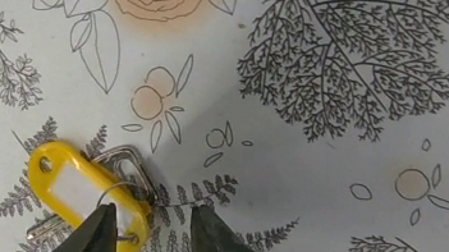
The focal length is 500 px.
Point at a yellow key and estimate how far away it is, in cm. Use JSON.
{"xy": [70, 184], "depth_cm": 16.9}
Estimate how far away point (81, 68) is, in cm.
16.3
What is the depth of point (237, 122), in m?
0.152
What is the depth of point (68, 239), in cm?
11.5
